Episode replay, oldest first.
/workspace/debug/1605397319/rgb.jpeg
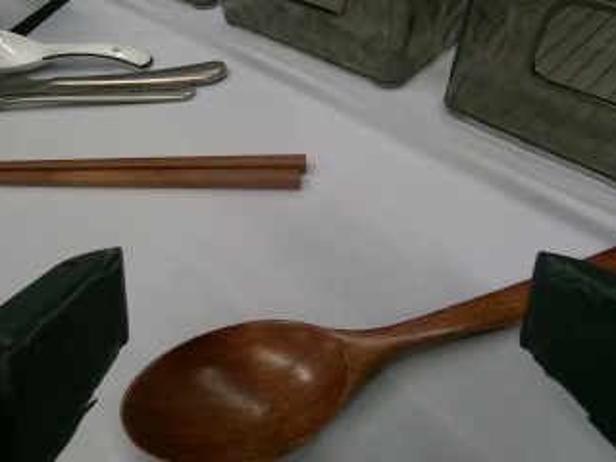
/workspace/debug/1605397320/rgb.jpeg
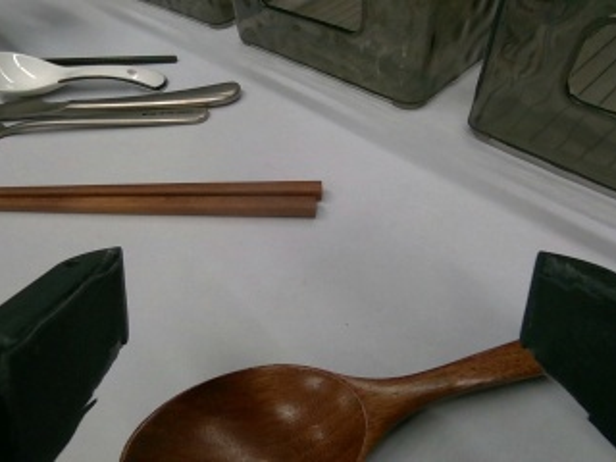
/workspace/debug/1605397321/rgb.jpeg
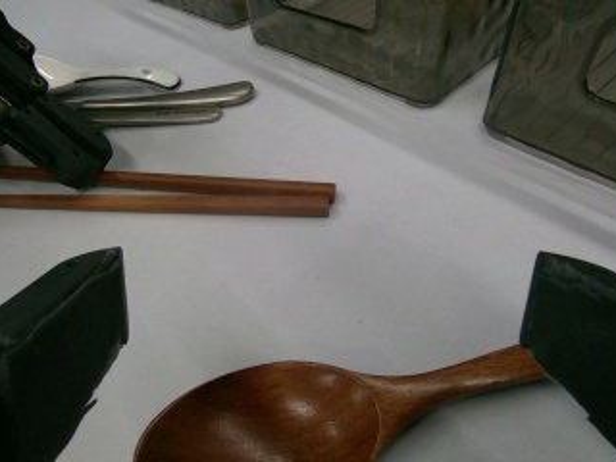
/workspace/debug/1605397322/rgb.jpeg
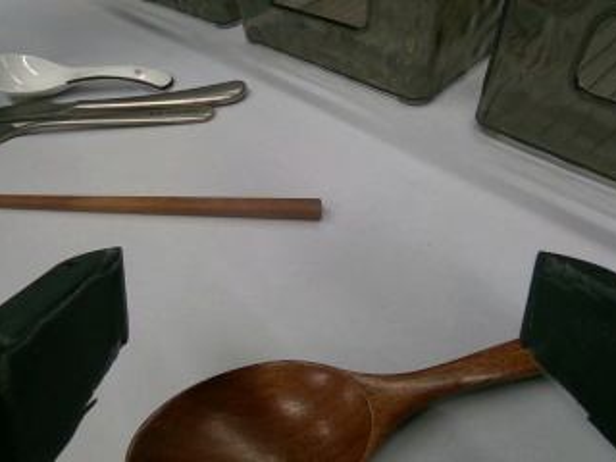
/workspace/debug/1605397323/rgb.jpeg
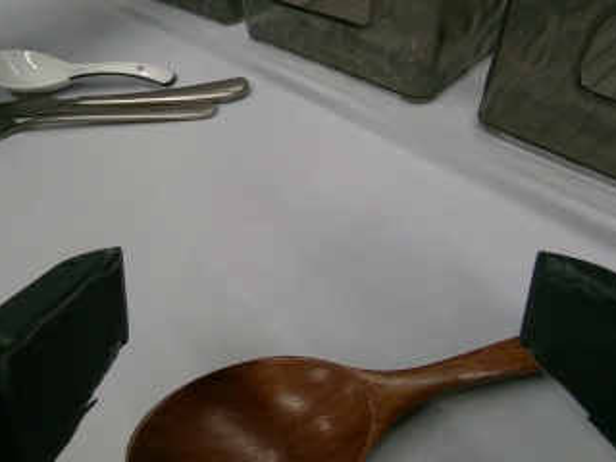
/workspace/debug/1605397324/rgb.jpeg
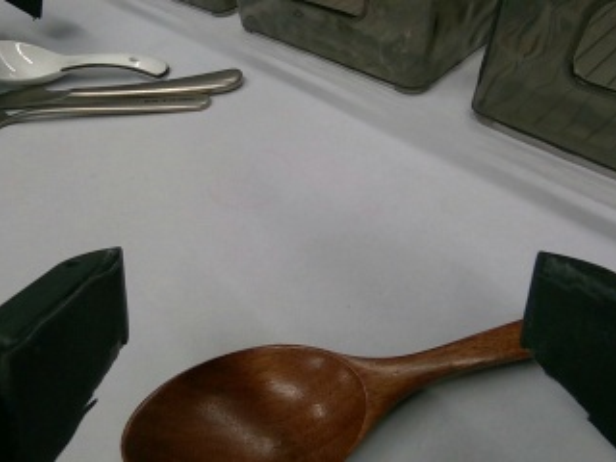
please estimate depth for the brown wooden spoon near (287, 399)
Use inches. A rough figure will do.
5 inches
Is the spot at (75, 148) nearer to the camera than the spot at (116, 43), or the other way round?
the spot at (75, 148)
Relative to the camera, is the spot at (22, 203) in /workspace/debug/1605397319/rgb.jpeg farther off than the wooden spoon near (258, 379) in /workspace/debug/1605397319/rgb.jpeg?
yes
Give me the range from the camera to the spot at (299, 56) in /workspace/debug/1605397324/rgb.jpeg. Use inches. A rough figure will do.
10 inches
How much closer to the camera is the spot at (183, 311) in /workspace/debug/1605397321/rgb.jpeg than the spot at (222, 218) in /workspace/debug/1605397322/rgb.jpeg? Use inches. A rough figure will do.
1 inch
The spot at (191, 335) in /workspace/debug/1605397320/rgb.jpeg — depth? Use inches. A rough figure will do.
6 inches
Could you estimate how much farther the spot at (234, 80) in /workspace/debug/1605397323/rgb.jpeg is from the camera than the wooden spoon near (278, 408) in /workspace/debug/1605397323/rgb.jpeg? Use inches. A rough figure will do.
5 inches
